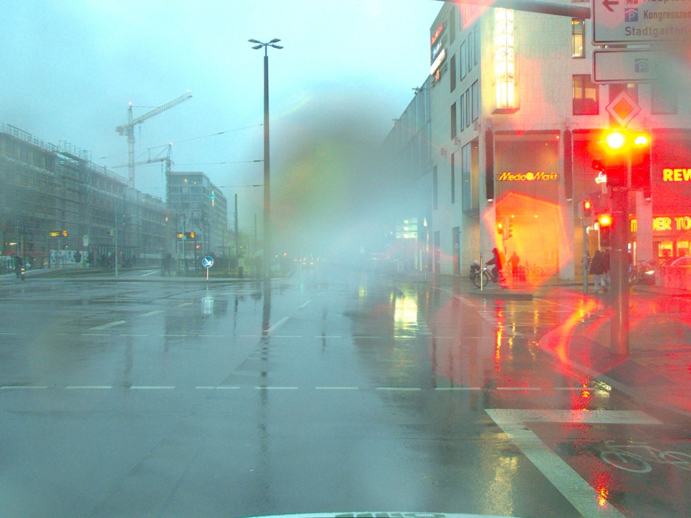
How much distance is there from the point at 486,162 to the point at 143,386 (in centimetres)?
3965

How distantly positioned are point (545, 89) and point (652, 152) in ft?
126

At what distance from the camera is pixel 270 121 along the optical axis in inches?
1802

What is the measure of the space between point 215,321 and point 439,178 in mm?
27475

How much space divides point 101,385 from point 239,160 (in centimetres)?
3212

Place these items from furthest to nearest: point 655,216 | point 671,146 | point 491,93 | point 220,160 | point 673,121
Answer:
point 655,216 → point 671,146 → point 673,121 → point 220,160 → point 491,93

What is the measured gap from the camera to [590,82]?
34.9 ft

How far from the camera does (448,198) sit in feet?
184

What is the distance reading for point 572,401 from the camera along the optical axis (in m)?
7.33

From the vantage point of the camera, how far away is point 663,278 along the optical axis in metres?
27.0

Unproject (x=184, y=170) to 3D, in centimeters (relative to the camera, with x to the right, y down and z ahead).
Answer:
(-894, -466, 3877)

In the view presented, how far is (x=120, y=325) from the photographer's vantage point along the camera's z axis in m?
14.7

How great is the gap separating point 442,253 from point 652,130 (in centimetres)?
1829

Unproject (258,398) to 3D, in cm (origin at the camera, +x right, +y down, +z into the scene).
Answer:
(-92, 140, 738)

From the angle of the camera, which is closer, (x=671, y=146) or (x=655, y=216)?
(x=671, y=146)

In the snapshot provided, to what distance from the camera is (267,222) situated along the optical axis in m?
45.6

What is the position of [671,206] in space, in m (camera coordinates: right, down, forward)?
(22.79, -3.50, 48.40)

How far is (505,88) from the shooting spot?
10967 mm

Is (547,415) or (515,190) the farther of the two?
(515,190)

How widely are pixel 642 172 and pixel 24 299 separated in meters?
39.1

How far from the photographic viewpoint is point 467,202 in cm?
4974

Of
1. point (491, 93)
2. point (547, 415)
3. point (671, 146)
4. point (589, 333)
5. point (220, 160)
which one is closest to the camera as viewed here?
point (547, 415)

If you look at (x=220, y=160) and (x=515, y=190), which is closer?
(x=220, y=160)
